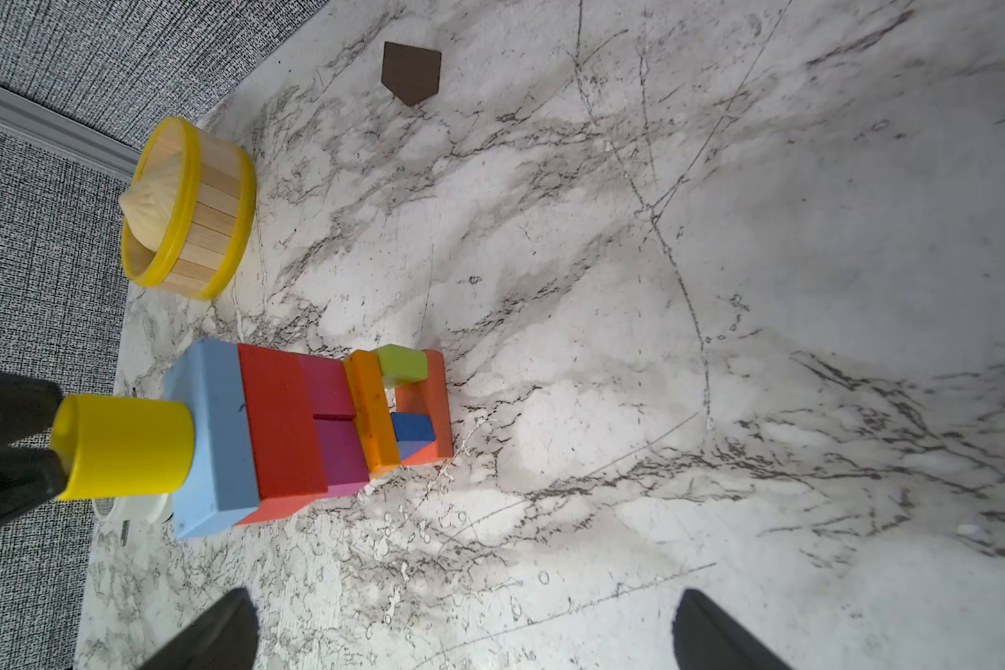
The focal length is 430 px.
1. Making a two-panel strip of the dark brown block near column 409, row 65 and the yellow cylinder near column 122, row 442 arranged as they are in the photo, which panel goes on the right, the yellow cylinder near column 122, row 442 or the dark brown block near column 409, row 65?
the dark brown block
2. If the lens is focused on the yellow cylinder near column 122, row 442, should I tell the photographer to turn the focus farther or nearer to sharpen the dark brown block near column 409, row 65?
farther
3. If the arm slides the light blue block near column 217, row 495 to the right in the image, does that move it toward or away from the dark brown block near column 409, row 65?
toward
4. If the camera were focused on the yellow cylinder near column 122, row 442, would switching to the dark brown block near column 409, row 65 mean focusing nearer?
no
